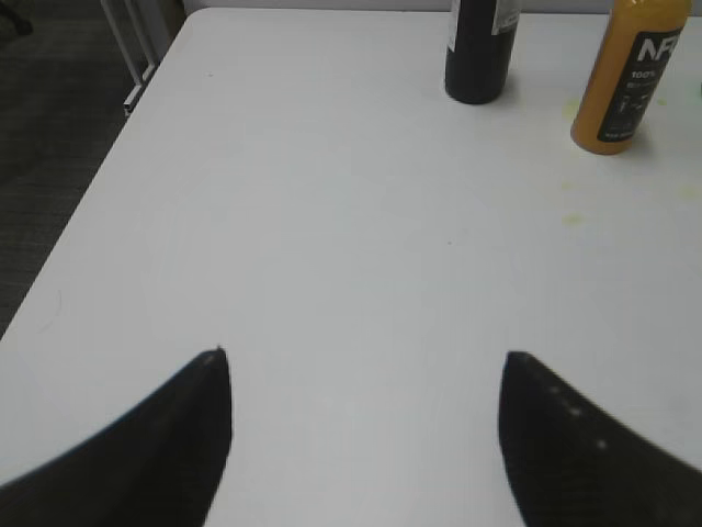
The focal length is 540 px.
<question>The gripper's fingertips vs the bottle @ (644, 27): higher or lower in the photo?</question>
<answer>Lower</answer>
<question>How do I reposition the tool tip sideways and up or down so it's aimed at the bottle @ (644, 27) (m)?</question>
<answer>Right: 0.203 m; up: 0.081 m</answer>
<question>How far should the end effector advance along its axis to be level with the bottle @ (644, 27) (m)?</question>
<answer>0.318 m</answer>
